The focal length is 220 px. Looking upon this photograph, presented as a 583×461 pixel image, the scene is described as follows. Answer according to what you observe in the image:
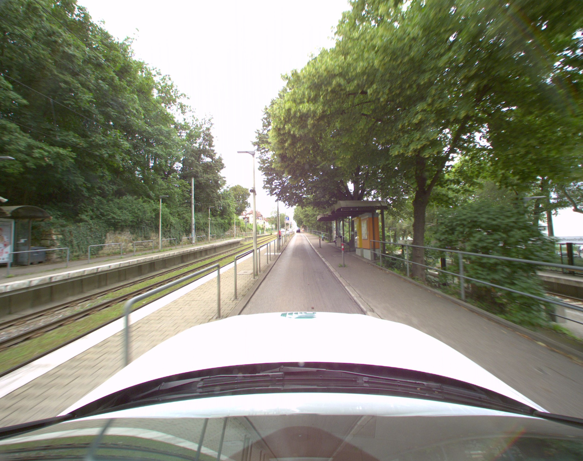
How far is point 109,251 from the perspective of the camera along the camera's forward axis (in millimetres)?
14635

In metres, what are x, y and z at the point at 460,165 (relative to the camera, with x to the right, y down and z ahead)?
(5.66, -2.15, 7.50)

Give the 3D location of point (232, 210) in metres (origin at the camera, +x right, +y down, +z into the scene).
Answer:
(-11.57, -3.37, 39.86)

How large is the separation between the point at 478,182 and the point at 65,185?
20.0 metres

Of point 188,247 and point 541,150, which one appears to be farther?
point 188,247

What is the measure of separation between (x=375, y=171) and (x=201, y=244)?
874 inches

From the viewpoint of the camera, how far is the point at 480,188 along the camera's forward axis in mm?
7429

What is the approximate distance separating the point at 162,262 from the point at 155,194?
8.51 meters

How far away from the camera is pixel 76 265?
10.7 meters

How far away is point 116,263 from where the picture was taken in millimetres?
11027

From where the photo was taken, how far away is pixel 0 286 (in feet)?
21.9

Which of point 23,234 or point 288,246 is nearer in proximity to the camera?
point 23,234

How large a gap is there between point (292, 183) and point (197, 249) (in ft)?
46.6

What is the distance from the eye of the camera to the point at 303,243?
2299cm

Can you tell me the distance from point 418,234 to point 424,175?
2.85m

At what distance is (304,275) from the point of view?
24.1 feet

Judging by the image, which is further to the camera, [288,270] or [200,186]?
[200,186]

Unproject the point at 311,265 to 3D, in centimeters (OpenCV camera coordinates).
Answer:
(67, 152, 915)

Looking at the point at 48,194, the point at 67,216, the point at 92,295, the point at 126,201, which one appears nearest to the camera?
the point at 92,295

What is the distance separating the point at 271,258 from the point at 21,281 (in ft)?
29.3

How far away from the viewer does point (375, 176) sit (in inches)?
290

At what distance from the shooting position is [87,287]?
10004 millimetres

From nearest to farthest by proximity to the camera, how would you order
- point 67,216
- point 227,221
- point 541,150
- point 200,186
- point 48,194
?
point 541,150 → point 48,194 → point 67,216 → point 200,186 → point 227,221
